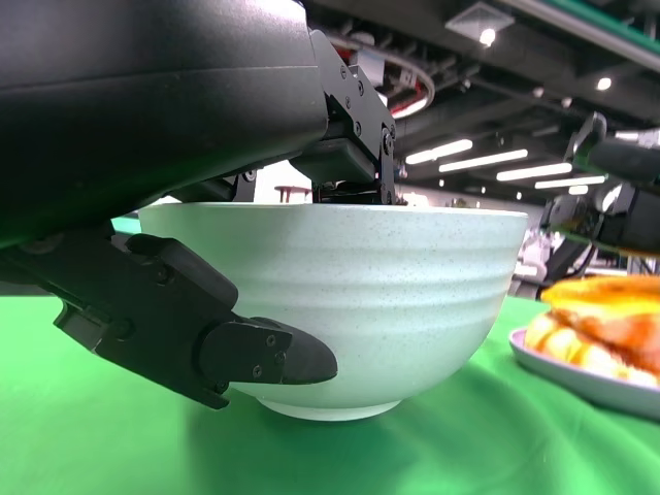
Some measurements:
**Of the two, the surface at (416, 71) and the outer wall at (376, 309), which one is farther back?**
the surface at (416, 71)

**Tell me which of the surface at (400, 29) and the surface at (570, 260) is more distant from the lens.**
the surface at (400, 29)

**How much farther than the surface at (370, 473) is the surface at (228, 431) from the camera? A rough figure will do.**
26mm

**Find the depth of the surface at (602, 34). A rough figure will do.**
3971mm

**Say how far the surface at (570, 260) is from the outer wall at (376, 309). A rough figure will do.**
2027mm

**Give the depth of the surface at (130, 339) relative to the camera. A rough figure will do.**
69mm

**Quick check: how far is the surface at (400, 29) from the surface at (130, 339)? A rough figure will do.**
5260mm

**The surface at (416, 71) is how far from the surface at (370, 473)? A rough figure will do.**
5907mm

